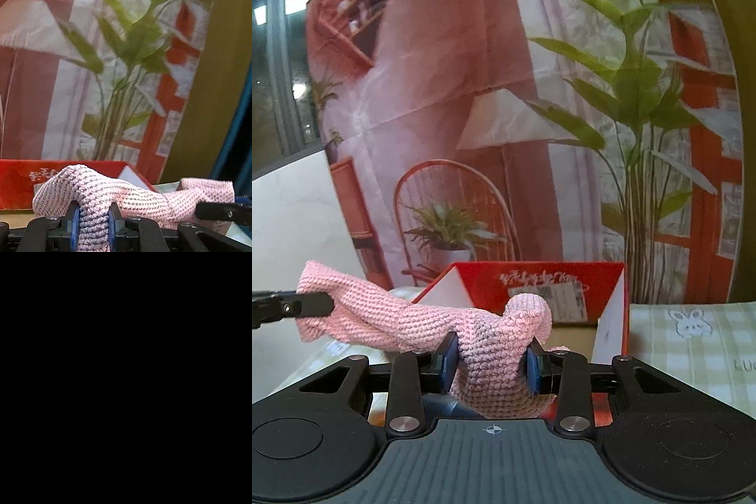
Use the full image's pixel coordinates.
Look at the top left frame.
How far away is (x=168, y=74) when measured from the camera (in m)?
0.670

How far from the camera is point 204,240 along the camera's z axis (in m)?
0.085

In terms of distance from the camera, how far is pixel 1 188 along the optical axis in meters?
0.398

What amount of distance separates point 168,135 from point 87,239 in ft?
2.082

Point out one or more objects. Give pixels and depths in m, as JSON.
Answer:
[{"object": "pink knitted cloth", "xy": [145, 202], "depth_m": 0.171}, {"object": "open red cardboard box", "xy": [12, 186], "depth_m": 0.407}]

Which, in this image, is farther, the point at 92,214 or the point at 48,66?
the point at 48,66

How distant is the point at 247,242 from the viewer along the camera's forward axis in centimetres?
54.7

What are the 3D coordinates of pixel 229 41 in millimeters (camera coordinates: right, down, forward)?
(354, -286, 735)

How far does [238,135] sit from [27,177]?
0.736 meters

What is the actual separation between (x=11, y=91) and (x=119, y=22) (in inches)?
12.34

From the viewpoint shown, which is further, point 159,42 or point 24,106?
point 159,42

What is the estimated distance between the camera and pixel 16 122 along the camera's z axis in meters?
0.561

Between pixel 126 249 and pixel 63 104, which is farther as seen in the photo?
pixel 63 104

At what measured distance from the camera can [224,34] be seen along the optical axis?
0.718m

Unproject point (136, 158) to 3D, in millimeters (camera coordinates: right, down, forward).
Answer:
(32, 96, 729)

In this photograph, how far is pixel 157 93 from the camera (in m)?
0.679

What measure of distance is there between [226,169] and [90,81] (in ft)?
2.006

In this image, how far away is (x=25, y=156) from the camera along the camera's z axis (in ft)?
1.988
